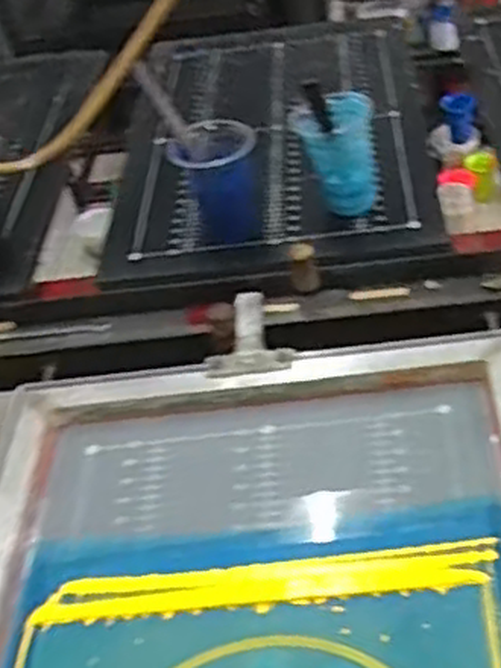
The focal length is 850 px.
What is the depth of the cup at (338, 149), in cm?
96.0
